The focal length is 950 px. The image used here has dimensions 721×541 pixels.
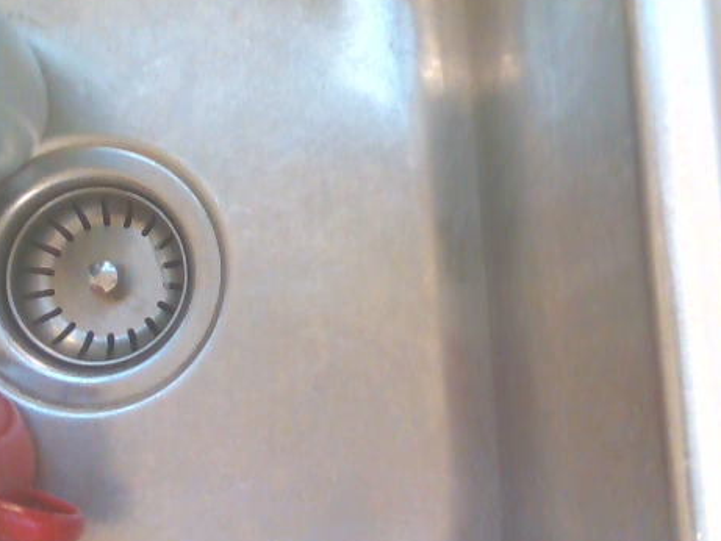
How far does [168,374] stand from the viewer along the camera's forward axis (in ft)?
0.853

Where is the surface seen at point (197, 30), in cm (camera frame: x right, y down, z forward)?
(-4.6, -6.7, 26.3)

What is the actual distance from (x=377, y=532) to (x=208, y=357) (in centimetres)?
6.6

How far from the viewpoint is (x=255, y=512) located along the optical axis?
0.856 feet

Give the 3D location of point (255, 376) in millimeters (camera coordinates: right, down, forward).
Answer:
(-29, 29, 262)

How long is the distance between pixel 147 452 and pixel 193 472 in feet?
0.044

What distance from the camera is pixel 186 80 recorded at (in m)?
0.263

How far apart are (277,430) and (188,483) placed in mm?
28

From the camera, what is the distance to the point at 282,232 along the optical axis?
10.39 inches

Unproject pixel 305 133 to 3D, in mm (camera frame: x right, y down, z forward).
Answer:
(-15, -39, 265)

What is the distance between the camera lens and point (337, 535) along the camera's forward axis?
0.861 ft

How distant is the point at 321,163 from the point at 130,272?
0.200ft

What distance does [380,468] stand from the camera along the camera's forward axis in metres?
0.264

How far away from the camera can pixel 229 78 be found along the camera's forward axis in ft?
0.865

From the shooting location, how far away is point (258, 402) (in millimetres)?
262

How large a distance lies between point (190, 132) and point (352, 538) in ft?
0.395

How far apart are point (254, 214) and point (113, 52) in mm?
60

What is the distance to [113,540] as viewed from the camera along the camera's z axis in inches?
10.17
